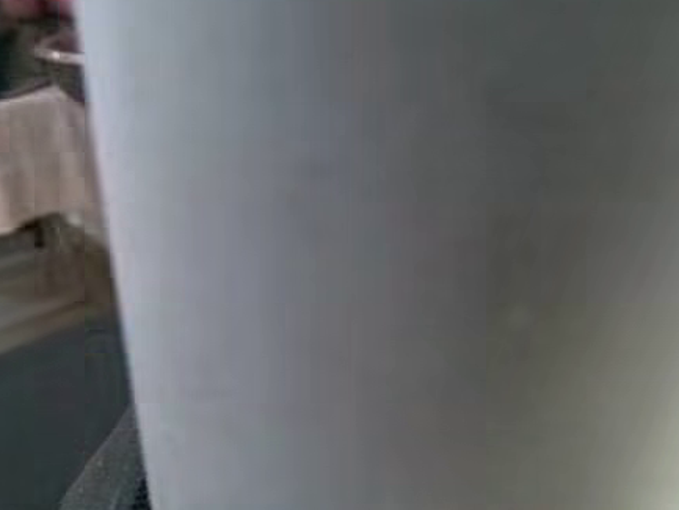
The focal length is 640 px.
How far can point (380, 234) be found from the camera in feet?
0.141

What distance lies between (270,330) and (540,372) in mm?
20

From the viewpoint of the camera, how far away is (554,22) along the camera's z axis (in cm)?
3.9

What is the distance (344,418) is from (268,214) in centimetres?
1.7

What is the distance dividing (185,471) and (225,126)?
33mm

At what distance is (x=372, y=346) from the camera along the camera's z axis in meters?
0.046

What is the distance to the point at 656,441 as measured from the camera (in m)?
0.057

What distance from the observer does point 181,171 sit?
4.5 cm

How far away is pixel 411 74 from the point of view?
39 mm

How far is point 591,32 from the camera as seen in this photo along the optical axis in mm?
39

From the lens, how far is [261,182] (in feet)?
0.140

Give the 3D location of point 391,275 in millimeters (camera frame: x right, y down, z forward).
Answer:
(3, 1, 44)

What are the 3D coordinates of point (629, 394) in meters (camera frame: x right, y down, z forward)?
(0.023, 0.011, 0.052)

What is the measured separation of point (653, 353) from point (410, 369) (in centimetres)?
2.0

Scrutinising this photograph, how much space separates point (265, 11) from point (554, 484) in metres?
0.043

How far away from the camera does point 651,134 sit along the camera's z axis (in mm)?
43

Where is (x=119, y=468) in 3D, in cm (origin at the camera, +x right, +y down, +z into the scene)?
(-2.4, 2.3, 6.6)
